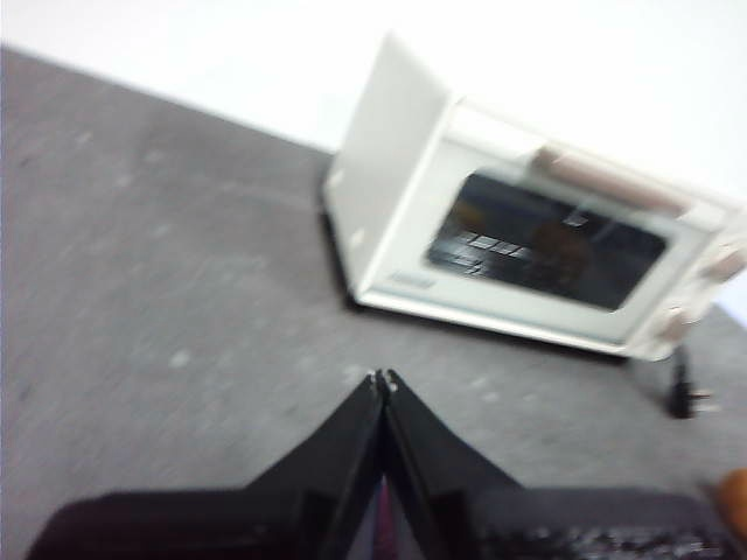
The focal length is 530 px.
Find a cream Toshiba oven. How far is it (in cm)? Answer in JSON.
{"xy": [475, 221], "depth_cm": 41.5}
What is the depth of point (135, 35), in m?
0.656
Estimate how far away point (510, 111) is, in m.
0.366
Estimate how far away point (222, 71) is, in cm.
70.2
